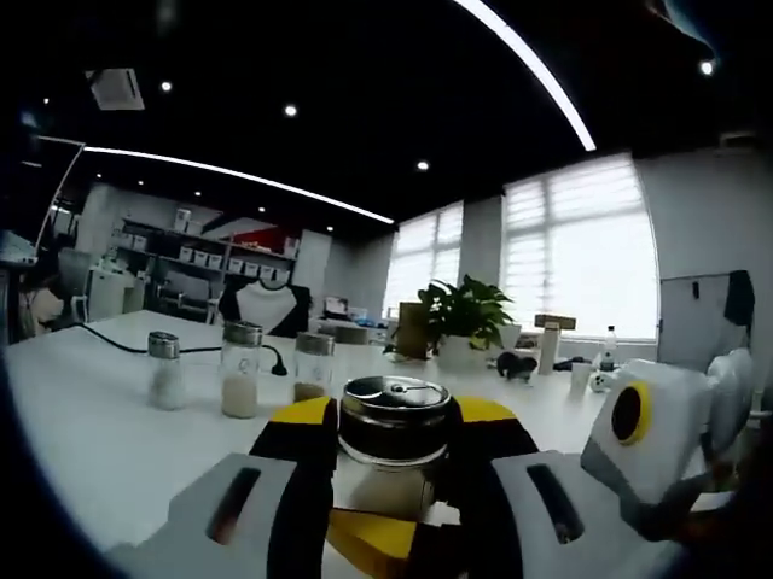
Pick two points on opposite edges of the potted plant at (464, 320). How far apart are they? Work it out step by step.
True size ≈ 30.1 cm
Opposite edges: (427, 329), (504, 311)
Apparent size = √((504 - 427)² + (329 - 311)²) = 79 px
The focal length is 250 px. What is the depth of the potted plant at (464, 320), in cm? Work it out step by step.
Distance from the camera = focal length × true size / apparent size = 250 × 30.1 / 79 = 95.3 cm
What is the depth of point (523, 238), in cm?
247.9
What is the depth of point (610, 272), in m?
1.603
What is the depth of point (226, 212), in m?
4.355
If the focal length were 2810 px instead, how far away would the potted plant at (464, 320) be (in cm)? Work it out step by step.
Distance from the camera = focal length × true size / apparent size = 2810 × 30.1 / 79 = 1070.6 cm
